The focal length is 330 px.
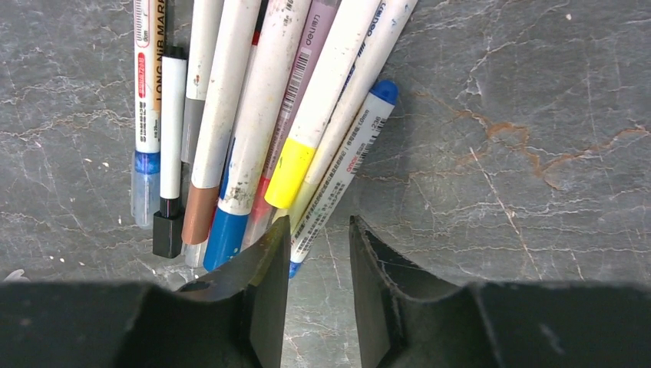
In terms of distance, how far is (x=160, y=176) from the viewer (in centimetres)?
16.2

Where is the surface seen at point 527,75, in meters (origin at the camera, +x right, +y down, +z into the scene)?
(0.080, -0.043, 0.129)

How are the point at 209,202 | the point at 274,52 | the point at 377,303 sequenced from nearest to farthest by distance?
the point at 377,303 < the point at 274,52 < the point at 209,202

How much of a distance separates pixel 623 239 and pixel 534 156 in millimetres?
55

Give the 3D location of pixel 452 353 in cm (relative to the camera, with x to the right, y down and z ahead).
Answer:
(1.5, 2.0, 3.8)

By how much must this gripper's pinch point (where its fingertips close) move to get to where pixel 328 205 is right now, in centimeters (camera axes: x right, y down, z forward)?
(0.4, -0.7, 0.1)

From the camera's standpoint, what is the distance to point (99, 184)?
0.179m

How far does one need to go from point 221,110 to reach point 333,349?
0.469 ft

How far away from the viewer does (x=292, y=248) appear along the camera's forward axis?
157 mm

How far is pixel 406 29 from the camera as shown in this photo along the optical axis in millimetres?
131

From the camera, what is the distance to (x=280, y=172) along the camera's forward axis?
14.0cm

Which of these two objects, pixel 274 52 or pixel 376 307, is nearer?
pixel 376 307

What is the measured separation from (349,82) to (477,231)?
0.089m

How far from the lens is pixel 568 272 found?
0.151 metres

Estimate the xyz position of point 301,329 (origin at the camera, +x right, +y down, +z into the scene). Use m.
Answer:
(-0.013, 0.081, 0.187)

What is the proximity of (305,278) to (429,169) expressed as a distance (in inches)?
3.35

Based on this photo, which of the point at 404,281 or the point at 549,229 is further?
the point at 549,229

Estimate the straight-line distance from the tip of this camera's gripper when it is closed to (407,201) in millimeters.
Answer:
41

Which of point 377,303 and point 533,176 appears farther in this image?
point 533,176

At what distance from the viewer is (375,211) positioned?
157 mm

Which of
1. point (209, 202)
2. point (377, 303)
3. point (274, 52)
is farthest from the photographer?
point (209, 202)

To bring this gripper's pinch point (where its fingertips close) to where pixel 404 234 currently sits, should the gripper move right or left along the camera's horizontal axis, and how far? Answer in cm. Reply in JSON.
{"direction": "right", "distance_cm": 4.0}

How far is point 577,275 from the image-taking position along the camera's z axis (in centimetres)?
15.0

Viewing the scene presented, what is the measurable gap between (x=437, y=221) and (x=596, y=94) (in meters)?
0.079

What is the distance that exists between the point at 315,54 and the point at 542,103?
0.303ft

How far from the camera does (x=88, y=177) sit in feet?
0.587

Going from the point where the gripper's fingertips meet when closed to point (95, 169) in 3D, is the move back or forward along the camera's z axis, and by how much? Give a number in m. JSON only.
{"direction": "forward", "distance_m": 0.027}
